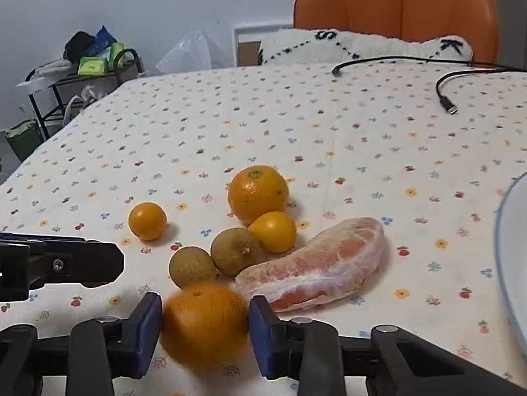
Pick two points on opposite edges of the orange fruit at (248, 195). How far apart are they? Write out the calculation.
Real size: about 3.8 cm
Edges: (229, 204), (284, 180)
Size in the image = sqrt((284 - 229)^2 + (204 - 180)^2) = 60 px
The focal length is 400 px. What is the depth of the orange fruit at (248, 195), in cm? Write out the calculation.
Depth = focal length * real size / size in the image = 400 * 3.8 / 60 = 25.3 cm
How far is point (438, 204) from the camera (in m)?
0.231
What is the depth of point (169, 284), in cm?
22.9
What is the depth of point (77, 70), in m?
1.837
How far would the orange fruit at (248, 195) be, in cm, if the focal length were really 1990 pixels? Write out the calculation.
Depth = focal length * real size / size in the image = 1990 * 3.8 / 60 = 126.0 cm
